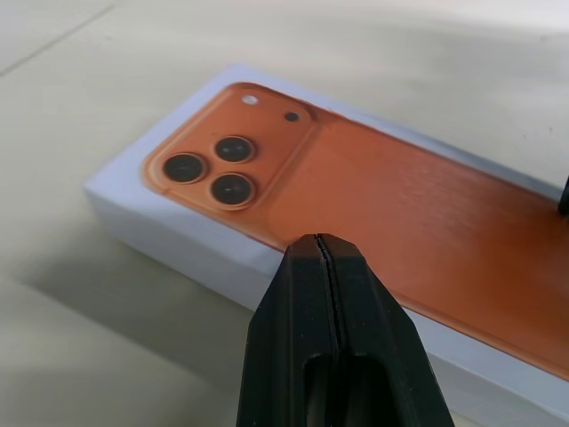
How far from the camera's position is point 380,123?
14.0cm

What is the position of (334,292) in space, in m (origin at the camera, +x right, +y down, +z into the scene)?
(0.010, 0.015, 0.067)

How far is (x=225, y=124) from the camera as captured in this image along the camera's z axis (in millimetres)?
129

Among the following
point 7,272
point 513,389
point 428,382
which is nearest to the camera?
point 428,382

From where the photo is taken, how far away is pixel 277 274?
0.247 ft

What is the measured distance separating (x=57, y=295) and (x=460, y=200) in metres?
0.138

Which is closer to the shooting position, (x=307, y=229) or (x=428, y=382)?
(x=428, y=382)

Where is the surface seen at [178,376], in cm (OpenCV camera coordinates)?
(-3.0, 4.6, 9.9)

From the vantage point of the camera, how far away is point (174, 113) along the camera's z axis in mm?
130

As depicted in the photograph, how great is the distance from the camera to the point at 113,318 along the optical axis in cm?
10.8

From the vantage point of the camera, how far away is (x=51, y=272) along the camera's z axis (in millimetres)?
115

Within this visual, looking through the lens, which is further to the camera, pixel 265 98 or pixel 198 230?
pixel 265 98

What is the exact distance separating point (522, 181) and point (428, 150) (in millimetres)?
36

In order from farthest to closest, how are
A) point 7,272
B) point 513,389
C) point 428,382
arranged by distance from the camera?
point 7,272, point 513,389, point 428,382

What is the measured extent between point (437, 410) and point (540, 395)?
0.162 feet

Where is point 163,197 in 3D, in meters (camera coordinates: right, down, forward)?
(-0.037, -0.006, 0.107)

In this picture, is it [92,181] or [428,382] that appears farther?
[92,181]

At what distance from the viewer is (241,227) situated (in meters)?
0.104

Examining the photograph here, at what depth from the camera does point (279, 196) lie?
0.374 ft

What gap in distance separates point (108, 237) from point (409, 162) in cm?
11.3

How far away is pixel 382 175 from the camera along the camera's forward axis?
0.124 m

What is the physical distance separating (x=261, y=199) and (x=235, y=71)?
7.1 cm

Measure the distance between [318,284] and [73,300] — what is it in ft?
0.282
